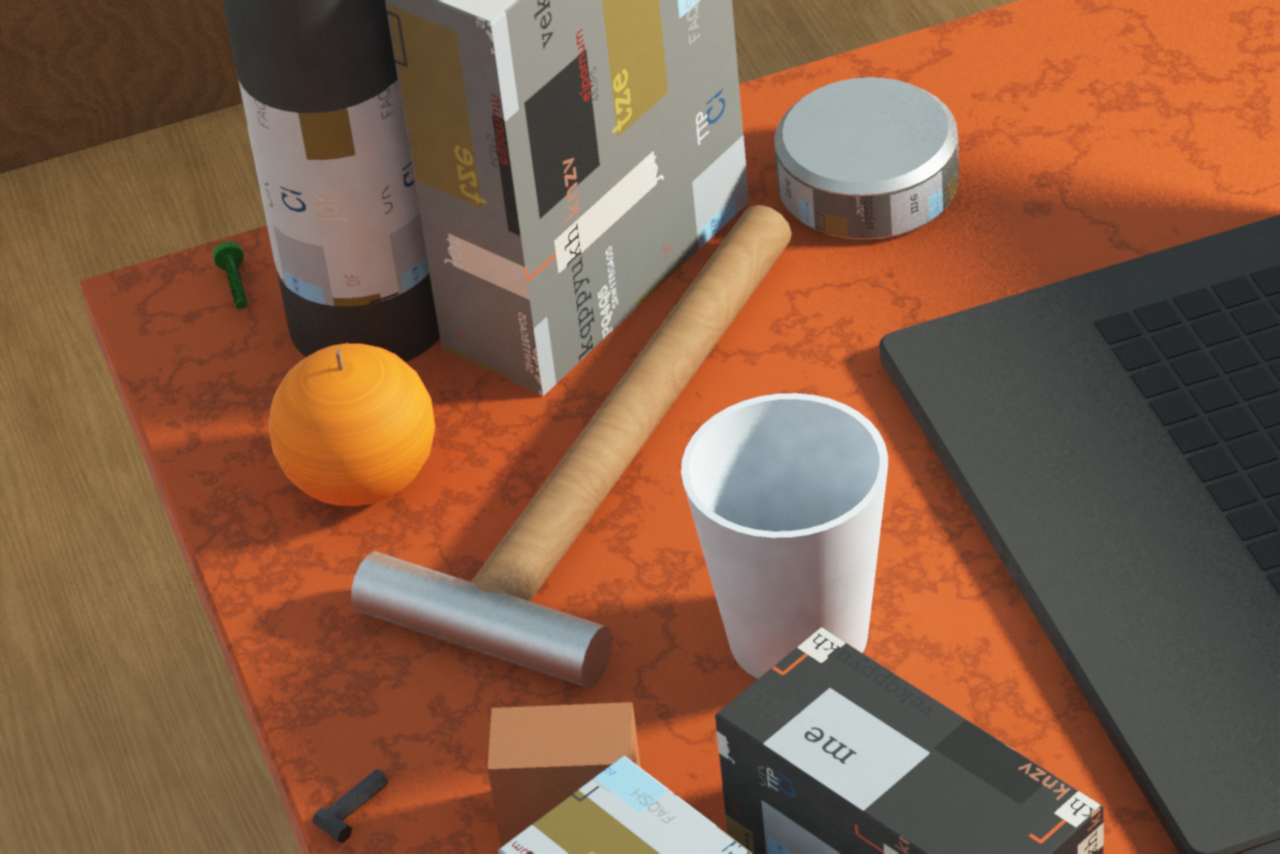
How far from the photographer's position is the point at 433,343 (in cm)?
170.2

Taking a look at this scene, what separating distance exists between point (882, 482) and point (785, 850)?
150 mm

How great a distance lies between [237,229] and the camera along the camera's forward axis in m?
3.232

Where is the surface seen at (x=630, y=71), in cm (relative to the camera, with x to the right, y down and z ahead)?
(-0.4, -15.5, 162.8)

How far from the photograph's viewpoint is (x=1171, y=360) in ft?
5.367

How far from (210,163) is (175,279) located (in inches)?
61.69

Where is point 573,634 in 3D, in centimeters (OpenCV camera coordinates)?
(-2.7, 8.5, 152.6)

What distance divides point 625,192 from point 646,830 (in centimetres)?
37.4

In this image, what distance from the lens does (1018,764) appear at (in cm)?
138.6

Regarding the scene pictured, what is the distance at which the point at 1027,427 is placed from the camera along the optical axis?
1613 mm

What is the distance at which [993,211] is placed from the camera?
1.737 meters

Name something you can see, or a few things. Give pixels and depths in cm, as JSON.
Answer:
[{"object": "cup", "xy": [787, 490], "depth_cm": 153.8}, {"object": "block", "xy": [552, 756], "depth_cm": 145.1}]

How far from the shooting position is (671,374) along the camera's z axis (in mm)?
1643

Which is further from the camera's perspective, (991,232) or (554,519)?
(991,232)

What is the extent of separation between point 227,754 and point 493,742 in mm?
1358

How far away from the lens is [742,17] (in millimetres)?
3390

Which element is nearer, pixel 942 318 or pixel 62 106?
pixel 942 318

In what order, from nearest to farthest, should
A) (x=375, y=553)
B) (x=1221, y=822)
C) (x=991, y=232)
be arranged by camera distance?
1. (x=1221, y=822)
2. (x=375, y=553)
3. (x=991, y=232)
